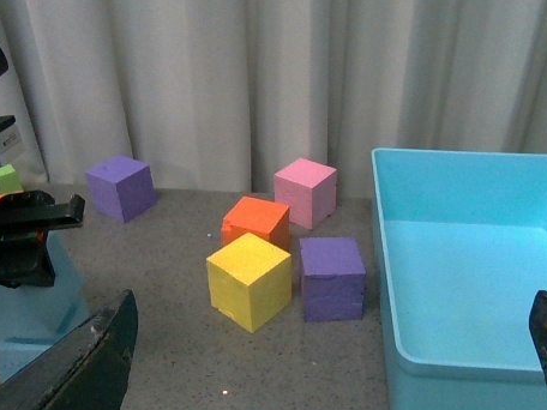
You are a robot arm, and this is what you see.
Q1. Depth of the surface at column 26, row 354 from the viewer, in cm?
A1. Roughly 37.7 cm.

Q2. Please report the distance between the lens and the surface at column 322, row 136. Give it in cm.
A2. 65.0 cm or so.

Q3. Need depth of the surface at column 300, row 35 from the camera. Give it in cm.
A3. I'd say 57.7 cm.

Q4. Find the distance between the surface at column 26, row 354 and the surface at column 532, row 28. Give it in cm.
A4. 62.1 cm

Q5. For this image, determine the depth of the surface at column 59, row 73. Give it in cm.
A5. It's 62.1 cm away.

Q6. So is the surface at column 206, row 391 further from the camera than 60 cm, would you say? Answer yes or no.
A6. No.

